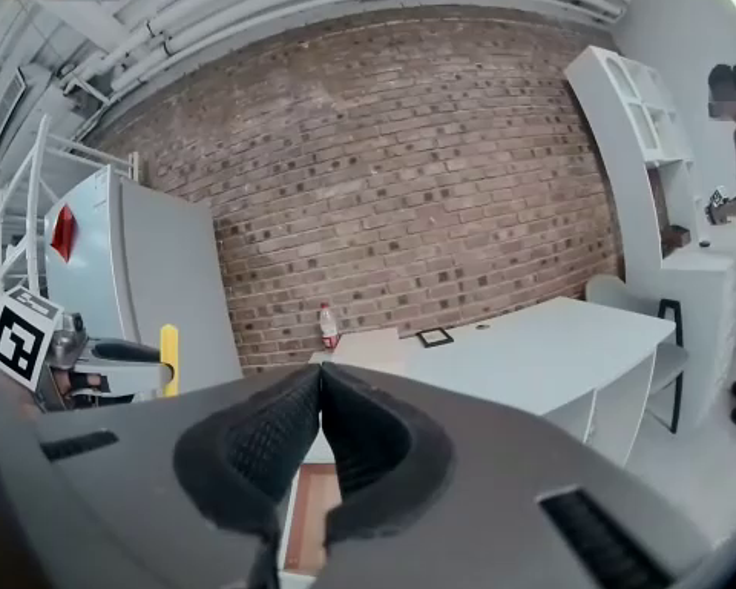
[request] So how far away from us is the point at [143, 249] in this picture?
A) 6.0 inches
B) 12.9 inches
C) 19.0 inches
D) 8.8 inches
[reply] C) 19.0 inches
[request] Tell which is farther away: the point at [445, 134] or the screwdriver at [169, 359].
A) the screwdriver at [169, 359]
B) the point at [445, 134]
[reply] B) the point at [445, 134]
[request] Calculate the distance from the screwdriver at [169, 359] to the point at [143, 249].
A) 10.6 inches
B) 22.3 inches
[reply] B) 22.3 inches
